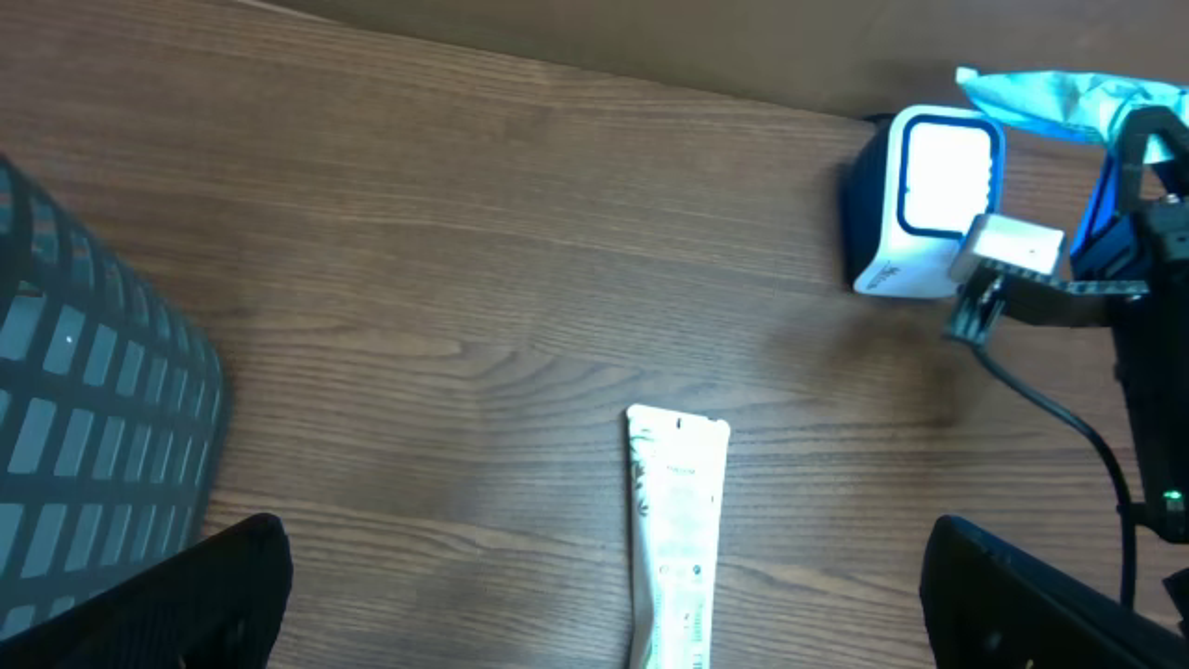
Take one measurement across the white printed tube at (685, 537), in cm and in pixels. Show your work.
Physical size ≈ 5.5 cm
Opposite edges: (634, 537), (718, 537)
Apparent size = 718 - 634 = 84 px
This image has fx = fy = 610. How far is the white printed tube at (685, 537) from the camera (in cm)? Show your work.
Depth = focal length × physical size / apparent size = 610 × 5.5 / 84 = 39.9 cm
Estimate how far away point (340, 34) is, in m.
0.501
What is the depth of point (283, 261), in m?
0.439
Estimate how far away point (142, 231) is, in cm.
43.4
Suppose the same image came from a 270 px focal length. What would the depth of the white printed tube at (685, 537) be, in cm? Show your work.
Depth = focal length × physical size / apparent size = 270 × 5.5 / 84 = 17.7 cm
